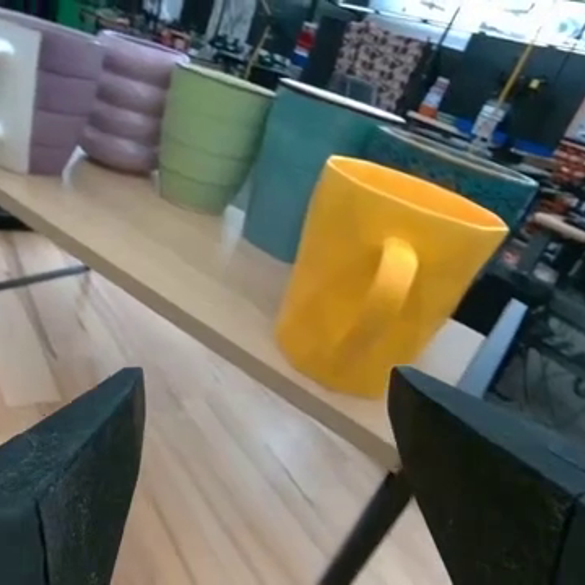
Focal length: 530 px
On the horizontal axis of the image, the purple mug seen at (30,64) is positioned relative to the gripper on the left.
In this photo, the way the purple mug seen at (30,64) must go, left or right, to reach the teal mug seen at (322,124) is right.
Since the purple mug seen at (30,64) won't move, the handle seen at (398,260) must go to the left in the image to meet it.
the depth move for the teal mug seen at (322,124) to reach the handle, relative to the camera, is closer
